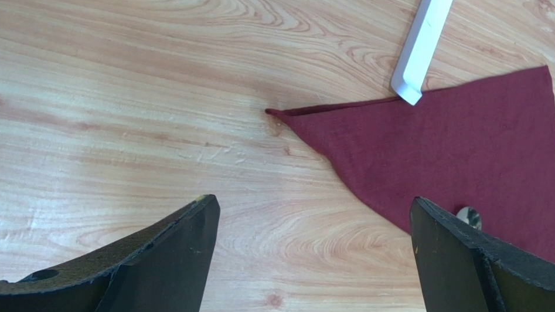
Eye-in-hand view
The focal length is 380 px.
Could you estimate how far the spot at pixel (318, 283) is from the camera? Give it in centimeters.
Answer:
38.0 centimeters from the camera.
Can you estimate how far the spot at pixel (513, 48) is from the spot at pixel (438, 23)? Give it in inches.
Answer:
Roughly 6.8 inches in a straight line.
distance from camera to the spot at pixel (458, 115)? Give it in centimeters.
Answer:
Close to 46.1 centimeters.
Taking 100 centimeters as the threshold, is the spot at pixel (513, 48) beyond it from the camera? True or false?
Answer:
False
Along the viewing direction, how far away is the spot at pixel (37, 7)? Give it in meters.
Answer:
Maybe 0.289 meters.
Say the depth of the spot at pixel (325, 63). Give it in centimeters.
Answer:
The camera is 38.6 centimeters from the spot at pixel (325, 63).
